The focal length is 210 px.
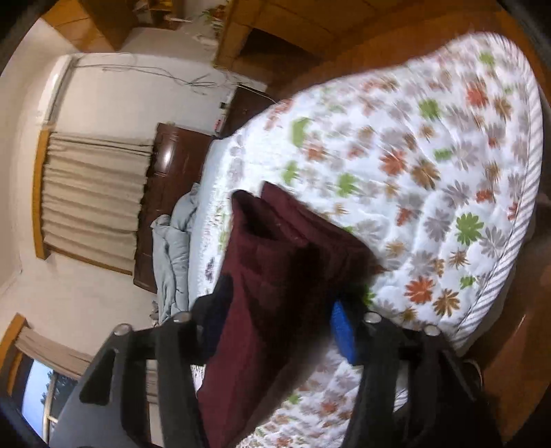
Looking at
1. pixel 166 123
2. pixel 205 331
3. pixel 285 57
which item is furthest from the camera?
pixel 166 123

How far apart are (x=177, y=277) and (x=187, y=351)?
5.004 ft

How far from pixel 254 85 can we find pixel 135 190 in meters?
1.695

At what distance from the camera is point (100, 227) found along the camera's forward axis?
1789mm

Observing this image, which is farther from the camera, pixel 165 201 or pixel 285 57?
pixel 165 201

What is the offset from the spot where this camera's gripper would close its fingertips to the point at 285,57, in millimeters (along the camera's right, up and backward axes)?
(82, 1514, -1285)

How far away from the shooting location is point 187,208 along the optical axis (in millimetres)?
1642

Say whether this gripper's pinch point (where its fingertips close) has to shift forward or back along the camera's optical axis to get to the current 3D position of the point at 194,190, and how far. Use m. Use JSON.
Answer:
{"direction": "forward", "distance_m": 1.719}

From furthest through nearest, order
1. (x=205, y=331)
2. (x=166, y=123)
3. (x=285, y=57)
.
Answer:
(x=166, y=123), (x=285, y=57), (x=205, y=331)

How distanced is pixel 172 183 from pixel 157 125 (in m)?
0.644

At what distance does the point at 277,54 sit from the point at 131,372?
6.733ft

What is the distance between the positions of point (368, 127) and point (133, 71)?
106.19 inches

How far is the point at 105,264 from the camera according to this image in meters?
1.912

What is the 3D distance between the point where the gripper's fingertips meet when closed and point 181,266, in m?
1.502

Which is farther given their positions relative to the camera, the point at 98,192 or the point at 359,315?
the point at 98,192

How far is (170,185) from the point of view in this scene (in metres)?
1.946

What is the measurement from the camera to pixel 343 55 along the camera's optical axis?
1039 mm

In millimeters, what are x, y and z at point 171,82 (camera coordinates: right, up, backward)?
(-1105, 1545, -1679)

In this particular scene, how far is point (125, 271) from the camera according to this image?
6.731 feet

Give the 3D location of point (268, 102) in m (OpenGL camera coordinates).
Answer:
(-0.071, 1.164, -1.740)

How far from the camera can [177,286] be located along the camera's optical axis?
1.361 m

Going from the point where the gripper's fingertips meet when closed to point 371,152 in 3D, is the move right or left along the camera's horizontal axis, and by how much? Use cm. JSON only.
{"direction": "right", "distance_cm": 6.0}

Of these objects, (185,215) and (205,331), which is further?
(185,215)

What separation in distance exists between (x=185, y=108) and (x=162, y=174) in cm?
73.0

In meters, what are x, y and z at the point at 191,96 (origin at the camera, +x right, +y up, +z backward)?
(-0.880, 1.368, -1.795)

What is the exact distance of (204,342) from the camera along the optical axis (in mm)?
73

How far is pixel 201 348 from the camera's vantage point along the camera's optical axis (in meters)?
0.071
